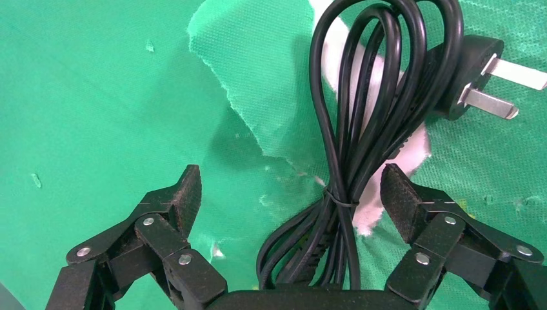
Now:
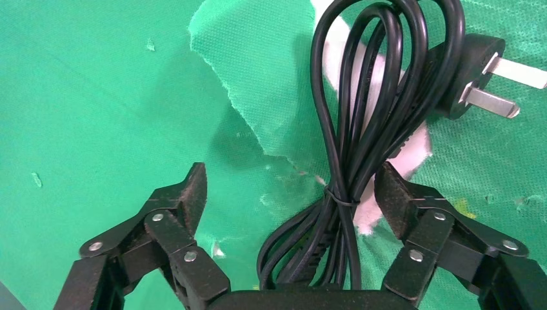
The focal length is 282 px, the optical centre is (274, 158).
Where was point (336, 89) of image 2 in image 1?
[335, 90]
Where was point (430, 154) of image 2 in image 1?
[429, 155]
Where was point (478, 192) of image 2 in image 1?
[477, 193]
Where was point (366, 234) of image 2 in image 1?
[365, 235]
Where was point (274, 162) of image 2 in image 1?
[273, 163]
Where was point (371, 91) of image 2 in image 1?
[370, 92]
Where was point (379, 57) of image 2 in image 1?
[378, 58]
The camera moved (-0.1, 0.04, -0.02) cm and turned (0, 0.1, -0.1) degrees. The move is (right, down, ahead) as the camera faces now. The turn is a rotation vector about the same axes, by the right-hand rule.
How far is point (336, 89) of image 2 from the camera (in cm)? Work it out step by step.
Match in image 1: (335, 90)
Lens distortion: small
Without the rotation = (335, 90) rotated by (0, -0.1, 0.1) degrees = (335, 90)
Disparity in x = 335 - 336 = -1 px, too small to triangulate
Depth ≈ 15.3 cm
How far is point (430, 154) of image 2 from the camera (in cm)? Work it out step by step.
Match in image 1: (429, 155)
Lens distortion: small
Without the rotation = (429, 155) rotated by (0, -0.1, 0.1) degrees = (428, 155)
Disparity in x = 428 - 430 = -2 px, too small to triangulate
Depth ≈ 15.1 cm
